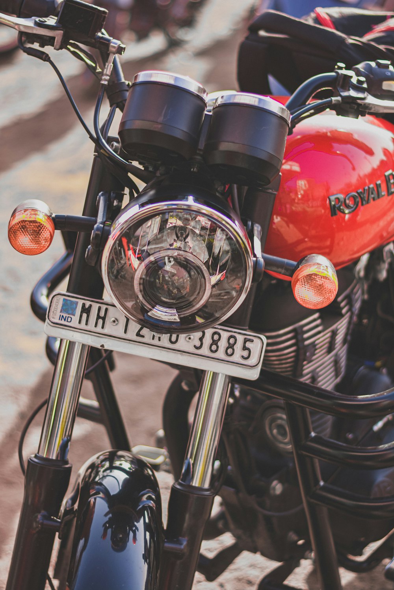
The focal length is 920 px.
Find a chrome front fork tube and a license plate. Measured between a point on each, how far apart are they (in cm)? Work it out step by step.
Chrome front fork tube: at (63, 400), depth ≈ 122.3 cm
License plate: at (153, 343), depth ≈ 115.9 cm
Gap in the image plane ≈ 14.6 cm
Depth gap = 122.3 - 115.9 = 6.4 cm
Total distance = sqrt(gap in the image plane^2 + depth gap^2) = sqrt(14.6^2 + 6.4^2) = 15.9 cm
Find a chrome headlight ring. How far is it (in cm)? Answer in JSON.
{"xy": [177, 261], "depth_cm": 105.5}
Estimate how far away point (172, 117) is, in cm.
104.2
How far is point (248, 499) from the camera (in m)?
1.52
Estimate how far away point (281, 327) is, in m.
1.40
